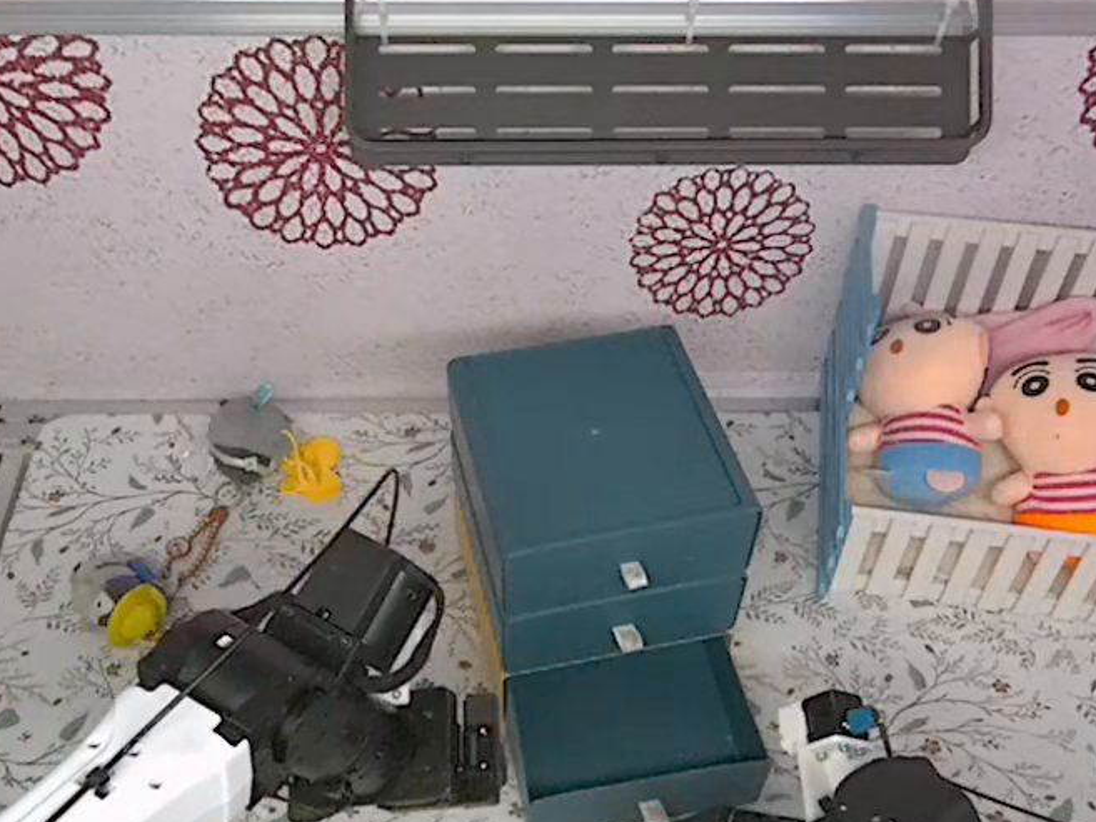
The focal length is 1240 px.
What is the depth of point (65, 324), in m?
1.20
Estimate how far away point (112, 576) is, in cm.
104.0
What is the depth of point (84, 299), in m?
1.18
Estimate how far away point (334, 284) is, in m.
1.18
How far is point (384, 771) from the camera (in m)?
0.69
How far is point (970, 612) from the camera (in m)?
1.09
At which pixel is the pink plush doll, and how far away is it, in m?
(925, 377), 1.074 m
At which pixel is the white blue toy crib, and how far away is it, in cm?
(1015, 417), 104.3 cm
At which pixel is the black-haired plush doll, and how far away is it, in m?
(1061, 411), 1.024 m
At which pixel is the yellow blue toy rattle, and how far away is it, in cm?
(192, 562), 111.7 cm
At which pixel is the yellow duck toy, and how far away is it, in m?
(314, 472), 1.167 m
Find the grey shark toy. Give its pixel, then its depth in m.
(247, 437), 1.146 m
